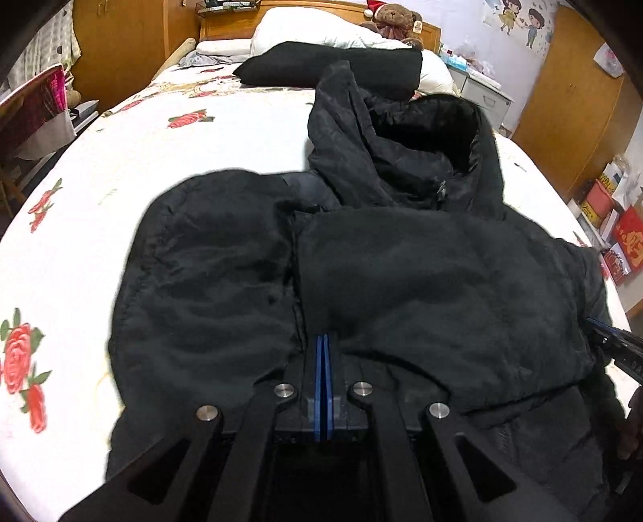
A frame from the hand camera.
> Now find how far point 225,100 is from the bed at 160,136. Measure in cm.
21.0 cm.
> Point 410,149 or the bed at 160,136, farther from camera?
The bed at 160,136.
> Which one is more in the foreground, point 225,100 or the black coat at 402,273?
The black coat at 402,273.
